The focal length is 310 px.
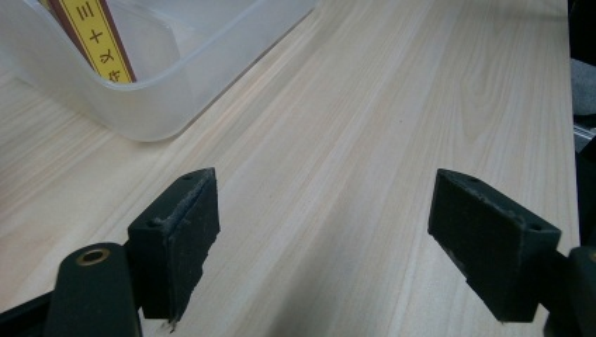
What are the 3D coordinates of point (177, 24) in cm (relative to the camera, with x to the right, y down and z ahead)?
(-9.7, -11.7, 24.5)

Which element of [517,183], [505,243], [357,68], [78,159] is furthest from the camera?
[357,68]

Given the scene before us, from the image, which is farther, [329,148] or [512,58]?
[512,58]

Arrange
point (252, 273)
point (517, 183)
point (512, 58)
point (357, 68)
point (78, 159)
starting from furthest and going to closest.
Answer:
point (512, 58) > point (357, 68) > point (517, 183) > point (78, 159) > point (252, 273)

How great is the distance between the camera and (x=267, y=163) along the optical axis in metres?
0.179

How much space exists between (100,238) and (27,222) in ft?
0.121

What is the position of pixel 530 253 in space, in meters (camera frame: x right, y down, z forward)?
(0.049, 0.018, 0.064)

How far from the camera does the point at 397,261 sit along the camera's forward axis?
15.4cm

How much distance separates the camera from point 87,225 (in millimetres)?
149

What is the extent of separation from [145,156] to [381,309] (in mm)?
149

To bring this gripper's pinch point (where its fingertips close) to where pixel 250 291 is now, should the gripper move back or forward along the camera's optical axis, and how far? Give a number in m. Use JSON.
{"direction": "forward", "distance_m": 0.026}

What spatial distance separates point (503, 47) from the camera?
27.5 cm

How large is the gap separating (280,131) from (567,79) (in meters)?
0.251

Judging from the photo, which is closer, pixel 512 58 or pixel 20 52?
pixel 20 52

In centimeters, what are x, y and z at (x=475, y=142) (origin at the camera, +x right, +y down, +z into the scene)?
(12.0, -1.8, 20.4)

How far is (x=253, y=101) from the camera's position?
0.206 meters

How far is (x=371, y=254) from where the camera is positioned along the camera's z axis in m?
0.155

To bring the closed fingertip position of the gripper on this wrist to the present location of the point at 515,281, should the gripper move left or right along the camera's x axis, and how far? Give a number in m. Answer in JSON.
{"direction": "right", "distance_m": 0.038}

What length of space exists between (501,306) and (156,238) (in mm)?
78

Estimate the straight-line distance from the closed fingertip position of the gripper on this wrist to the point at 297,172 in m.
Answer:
0.066

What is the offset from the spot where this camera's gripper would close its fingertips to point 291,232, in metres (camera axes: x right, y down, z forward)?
(-0.013, 0.025, 0.044)

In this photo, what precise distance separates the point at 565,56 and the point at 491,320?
0.266 m

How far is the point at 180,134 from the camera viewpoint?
18.5 centimetres

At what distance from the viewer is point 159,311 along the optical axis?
0.066 m

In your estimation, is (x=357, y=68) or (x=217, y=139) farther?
(x=357, y=68)

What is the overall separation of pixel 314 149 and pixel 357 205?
4.4 centimetres

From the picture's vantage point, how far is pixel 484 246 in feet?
0.245
